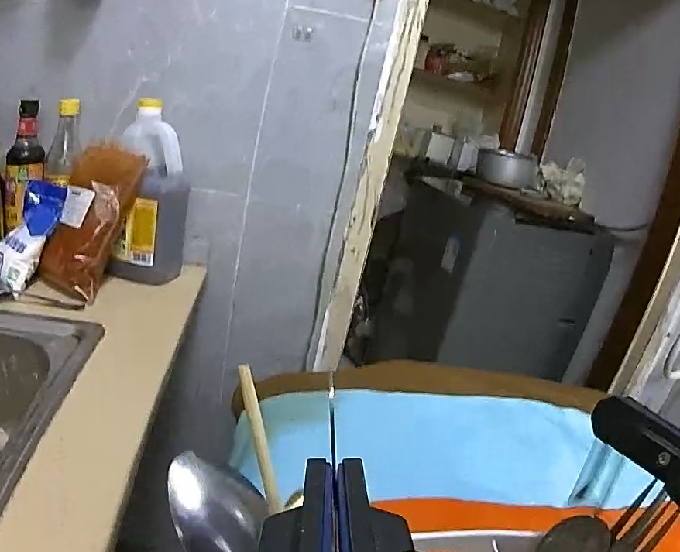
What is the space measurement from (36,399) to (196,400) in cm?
47.3

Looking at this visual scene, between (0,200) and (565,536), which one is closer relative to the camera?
(565,536)

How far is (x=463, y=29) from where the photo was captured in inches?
74.93

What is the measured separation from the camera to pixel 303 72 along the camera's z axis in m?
0.653

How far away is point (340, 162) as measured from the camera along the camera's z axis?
0.710m

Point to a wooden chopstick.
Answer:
(259,440)

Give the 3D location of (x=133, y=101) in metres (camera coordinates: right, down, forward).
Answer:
(-0.300, -0.269, 0.632)

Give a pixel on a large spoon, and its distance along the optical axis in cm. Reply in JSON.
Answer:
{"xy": [207, 509], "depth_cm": 14.2}

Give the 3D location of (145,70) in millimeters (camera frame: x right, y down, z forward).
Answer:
(-279, -312, 618)

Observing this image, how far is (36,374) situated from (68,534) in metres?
0.267

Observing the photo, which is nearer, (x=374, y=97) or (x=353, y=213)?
(x=374, y=97)

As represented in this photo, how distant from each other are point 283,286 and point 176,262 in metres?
0.184

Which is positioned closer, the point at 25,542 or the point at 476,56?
the point at 25,542

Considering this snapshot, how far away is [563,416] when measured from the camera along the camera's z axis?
0.508 meters

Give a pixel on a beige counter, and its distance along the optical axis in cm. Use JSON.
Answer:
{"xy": [60, 509], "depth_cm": 26.6}

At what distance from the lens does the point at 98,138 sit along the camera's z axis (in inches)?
25.26

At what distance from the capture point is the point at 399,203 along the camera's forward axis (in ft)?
6.593

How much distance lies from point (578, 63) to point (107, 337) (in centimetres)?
187.2

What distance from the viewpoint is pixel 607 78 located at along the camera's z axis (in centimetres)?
140.4

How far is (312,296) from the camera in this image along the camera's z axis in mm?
782
